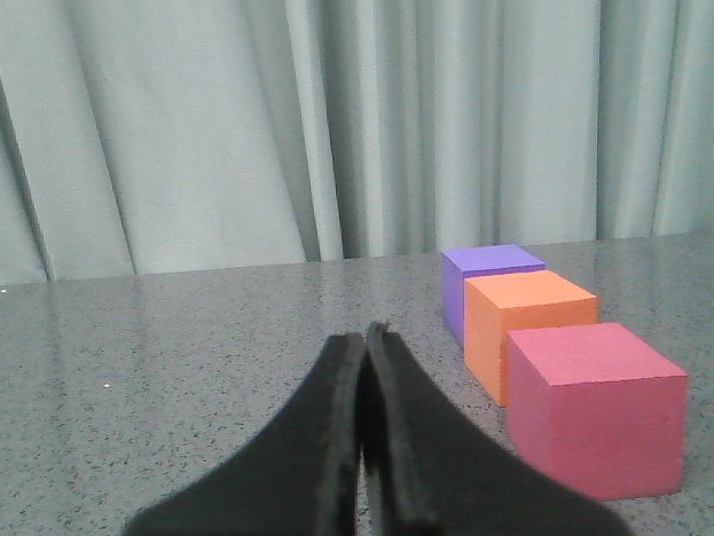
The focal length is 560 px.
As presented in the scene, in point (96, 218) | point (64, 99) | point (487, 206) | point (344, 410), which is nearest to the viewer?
point (344, 410)

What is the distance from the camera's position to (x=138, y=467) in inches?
11.87

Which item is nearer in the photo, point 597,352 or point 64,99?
point 597,352

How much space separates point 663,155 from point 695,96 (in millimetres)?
70

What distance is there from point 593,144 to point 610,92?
0.063 metres

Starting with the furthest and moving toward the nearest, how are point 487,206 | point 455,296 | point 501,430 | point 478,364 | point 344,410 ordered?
point 487,206, point 455,296, point 478,364, point 501,430, point 344,410

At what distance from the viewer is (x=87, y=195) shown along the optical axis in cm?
62.7

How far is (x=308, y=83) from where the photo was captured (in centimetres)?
59.8

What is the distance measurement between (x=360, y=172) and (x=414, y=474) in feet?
1.991

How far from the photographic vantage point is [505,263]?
1.323 feet

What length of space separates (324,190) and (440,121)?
0.155m

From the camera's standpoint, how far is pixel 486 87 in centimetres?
63.7

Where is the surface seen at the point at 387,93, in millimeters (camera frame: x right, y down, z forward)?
(35, -195, 620)

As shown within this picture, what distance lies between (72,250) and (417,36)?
46.1cm

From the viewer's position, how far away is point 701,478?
26.2 centimetres

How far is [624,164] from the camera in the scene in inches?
25.81

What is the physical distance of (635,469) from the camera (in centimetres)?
24.9

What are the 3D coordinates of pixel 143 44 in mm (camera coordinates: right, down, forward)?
(-226, -238, 592)

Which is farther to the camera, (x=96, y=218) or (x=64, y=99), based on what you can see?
(x=96, y=218)

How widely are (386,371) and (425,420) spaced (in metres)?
0.019

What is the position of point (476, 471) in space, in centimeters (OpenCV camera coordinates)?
(1.4, 2.4, 6.9)

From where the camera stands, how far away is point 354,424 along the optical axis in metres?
0.092

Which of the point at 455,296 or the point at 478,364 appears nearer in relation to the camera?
the point at 478,364
